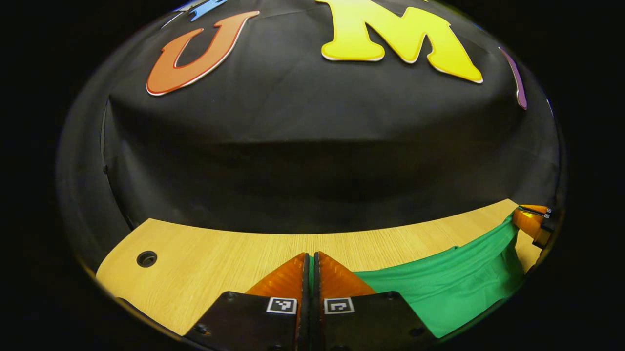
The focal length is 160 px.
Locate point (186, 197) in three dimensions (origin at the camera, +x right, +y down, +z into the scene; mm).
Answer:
(-258, 45, 243)

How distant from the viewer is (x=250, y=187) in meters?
0.224

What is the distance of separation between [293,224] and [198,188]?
0.190 m

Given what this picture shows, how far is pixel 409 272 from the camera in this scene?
0.445 feet

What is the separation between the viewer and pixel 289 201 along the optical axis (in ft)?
0.761

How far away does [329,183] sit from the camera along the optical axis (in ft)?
0.707

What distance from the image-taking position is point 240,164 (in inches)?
8.18

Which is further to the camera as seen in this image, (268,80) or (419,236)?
(419,236)

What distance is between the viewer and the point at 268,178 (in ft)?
0.710

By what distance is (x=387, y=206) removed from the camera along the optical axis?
9.11 inches

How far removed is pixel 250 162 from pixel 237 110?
0.273ft

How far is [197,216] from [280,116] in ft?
0.939

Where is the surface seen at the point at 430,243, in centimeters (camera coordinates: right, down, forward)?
(18.9, 11.9, 17.6)

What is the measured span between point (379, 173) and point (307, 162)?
0.102m

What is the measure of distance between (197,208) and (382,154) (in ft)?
1.161

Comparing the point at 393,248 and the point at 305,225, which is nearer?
the point at 393,248

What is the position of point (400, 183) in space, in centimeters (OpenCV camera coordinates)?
(13.6, 0.8, 21.3)

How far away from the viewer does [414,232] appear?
0.695 ft

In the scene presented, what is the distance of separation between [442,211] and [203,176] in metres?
0.473

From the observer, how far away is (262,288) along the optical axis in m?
0.066

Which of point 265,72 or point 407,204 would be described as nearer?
point 265,72
